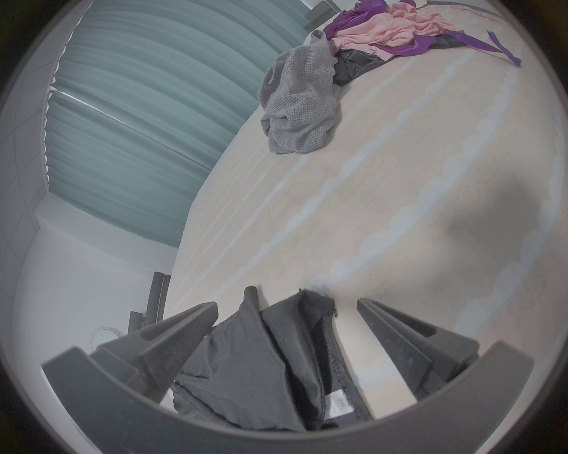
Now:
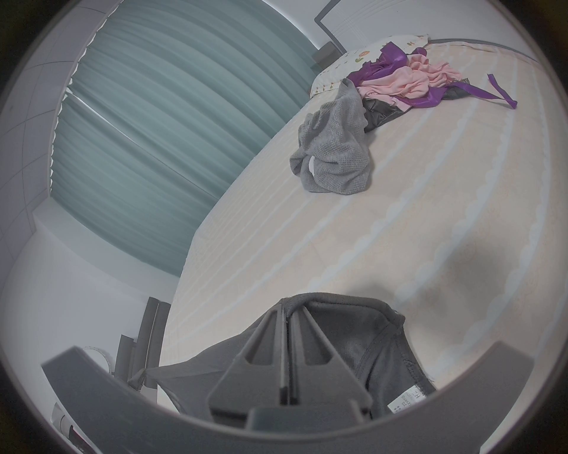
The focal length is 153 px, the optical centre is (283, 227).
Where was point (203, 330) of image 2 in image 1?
[188, 297]
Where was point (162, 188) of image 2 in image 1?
[156, 164]
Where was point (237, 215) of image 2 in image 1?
[221, 184]
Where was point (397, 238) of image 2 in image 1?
[347, 200]
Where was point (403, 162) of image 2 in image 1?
[371, 112]
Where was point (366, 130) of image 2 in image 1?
[341, 83]
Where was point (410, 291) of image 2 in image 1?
[351, 268]
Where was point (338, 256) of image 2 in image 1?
[286, 221]
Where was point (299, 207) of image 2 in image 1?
[265, 171]
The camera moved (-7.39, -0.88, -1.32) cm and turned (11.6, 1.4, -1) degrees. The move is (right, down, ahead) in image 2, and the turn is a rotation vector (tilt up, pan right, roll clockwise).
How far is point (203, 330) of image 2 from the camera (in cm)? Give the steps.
Match in image 1: (188, 297)
Lens distortion: too large to triangulate
Estimated depth ≈ 34.6 cm
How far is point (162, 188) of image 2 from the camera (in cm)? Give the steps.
Match in image 1: (156, 164)
Lens distortion: too large to triangulate
Estimated depth ≈ 131.6 cm
